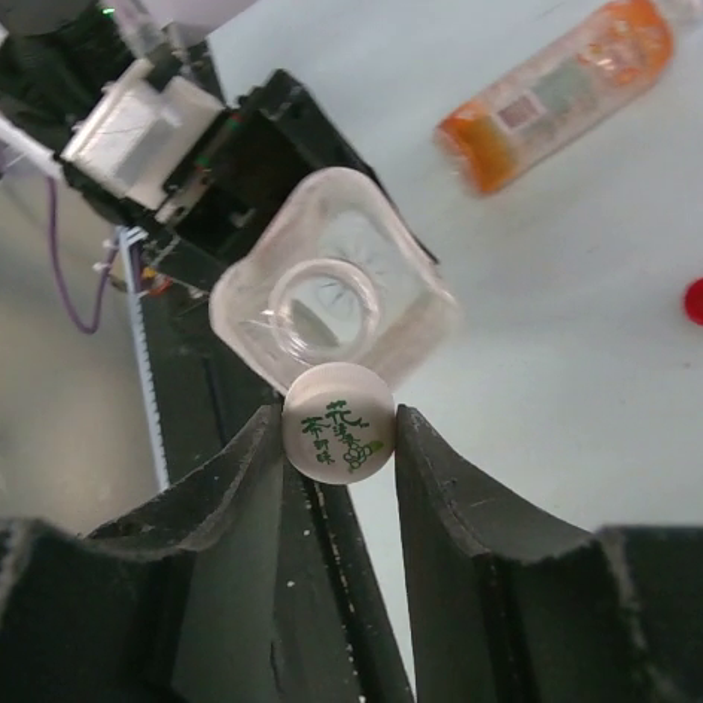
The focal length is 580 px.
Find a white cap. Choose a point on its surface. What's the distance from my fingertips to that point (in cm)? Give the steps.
Where the fingertips would meet: at (341, 414), depth ≈ 14.9 cm
White cap: at (337, 434), depth ≈ 14.2 cm
Ahead = object depth − fingertip depth = 14.2 − 14.9 = -0.7 cm
Right of the fingertips ≈ -0.1 cm
Down from the fingertips ≈ 0.4 cm
Distance = √(ahead² + right² + down²) = √((-0.7)² + (-0.1)² + 0.4²) = 0.8 cm
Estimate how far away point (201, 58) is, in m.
0.683
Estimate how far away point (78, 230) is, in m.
0.662
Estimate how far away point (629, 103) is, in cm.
45.2
